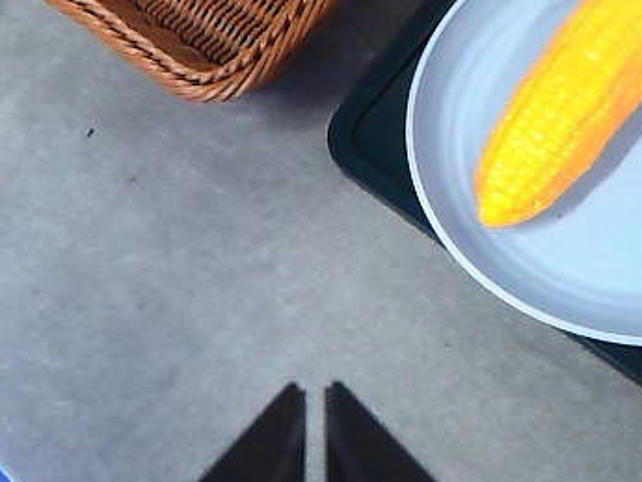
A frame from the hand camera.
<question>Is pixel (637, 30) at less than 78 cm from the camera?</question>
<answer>yes</answer>
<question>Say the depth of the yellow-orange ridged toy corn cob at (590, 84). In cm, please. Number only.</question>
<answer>33.6</answer>
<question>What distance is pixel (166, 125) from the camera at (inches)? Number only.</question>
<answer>17.6</answer>
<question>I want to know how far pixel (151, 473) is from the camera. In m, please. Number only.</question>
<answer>0.382</answer>
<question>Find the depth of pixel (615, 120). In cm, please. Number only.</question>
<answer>34.3</answer>
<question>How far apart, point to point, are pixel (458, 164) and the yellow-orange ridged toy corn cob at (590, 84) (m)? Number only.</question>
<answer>0.069</answer>
